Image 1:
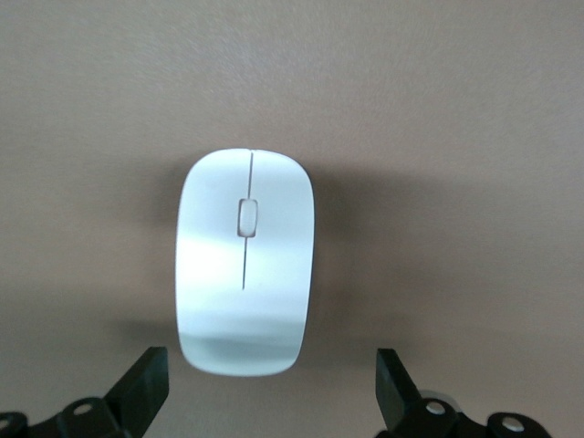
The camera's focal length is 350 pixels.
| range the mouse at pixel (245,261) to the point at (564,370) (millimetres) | 196 |
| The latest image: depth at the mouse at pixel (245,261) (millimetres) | 150 |
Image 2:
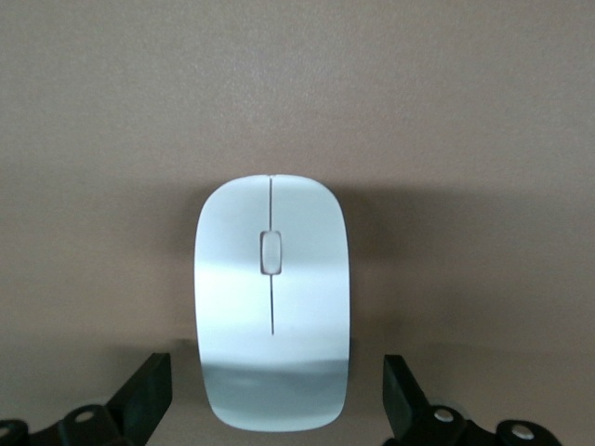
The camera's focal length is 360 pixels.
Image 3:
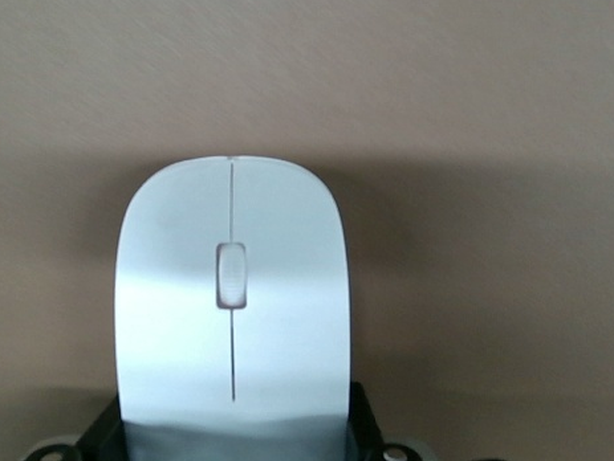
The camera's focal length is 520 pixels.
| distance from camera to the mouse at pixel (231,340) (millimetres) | 125 |
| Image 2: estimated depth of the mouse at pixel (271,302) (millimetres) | 134 |
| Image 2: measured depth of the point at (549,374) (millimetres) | 162 |
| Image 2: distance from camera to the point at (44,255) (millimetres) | 150 |
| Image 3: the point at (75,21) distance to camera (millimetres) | 124 |
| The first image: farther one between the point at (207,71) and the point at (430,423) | point at (207,71) |
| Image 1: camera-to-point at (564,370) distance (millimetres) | 202 |
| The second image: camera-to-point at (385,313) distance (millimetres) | 155 |
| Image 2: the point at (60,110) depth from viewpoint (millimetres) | 137 |
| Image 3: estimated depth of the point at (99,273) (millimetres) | 140 |
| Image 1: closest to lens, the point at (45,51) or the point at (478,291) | point at (45,51) |
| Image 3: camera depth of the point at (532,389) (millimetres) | 158 |
